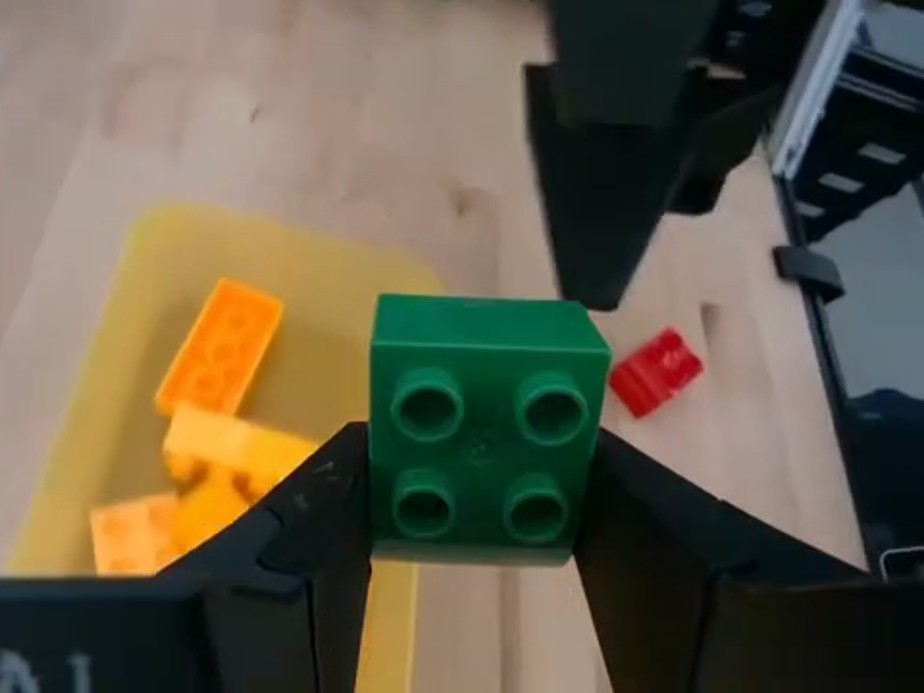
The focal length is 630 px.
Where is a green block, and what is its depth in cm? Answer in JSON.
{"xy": [489, 364], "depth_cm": 8.2}
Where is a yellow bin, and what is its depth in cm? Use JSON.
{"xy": [195, 243], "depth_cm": 26.3}
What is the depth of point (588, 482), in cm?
8.9
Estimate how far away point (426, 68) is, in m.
0.407
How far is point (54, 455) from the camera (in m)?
0.249
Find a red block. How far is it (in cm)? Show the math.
Position in the image: (661, 366)
Endpoints: (620, 399), (685, 348)
Span in pixels = sqrt((685 - 620)^2 + (399 - 348)^2) = 83 px
Real span ≈ 4.7 cm
Distance from the camera = focal length * real span / span in pixels = 630 * 4.7 / 83 = 35.7 cm
